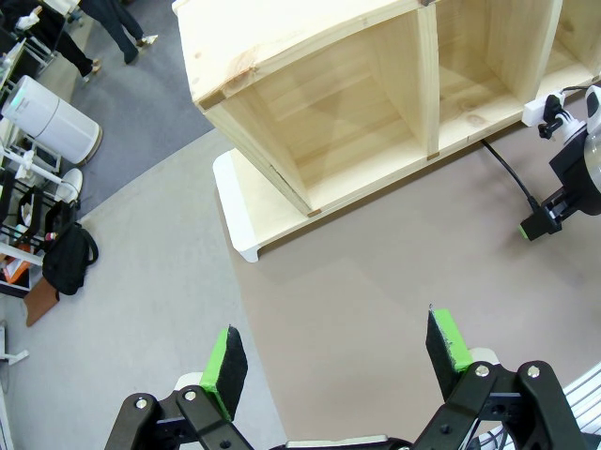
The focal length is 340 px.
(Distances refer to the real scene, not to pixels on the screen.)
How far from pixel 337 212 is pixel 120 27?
2.693m

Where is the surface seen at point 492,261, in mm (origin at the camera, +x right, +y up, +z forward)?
(280, -45, 441)

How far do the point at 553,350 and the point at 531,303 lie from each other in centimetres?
8.1

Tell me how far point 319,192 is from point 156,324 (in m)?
1.373

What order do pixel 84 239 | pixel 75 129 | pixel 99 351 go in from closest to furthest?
1. pixel 99 351
2. pixel 84 239
3. pixel 75 129

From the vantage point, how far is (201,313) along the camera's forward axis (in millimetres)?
1463

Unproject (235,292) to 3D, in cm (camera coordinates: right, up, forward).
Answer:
(-28.3, -27.0, 144.3)

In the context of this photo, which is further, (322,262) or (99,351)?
(99,351)

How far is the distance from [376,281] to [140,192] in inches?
67.80

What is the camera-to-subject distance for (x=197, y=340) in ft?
4.681

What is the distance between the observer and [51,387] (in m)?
1.671

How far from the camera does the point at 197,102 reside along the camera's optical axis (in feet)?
0.809

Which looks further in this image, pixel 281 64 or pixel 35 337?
pixel 35 337

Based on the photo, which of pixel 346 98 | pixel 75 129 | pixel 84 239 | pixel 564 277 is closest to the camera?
pixel 564 277

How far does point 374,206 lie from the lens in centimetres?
52.5

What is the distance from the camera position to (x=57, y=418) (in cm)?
158.5

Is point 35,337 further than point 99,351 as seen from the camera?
Yes

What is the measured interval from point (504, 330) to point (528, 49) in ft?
1.266

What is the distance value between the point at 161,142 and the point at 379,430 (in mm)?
1937

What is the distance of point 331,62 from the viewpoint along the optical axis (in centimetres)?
46.6

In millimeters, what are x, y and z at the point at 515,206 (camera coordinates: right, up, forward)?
(329, 36, 449)

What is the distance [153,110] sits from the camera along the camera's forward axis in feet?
6.677

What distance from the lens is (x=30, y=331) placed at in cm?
189.2
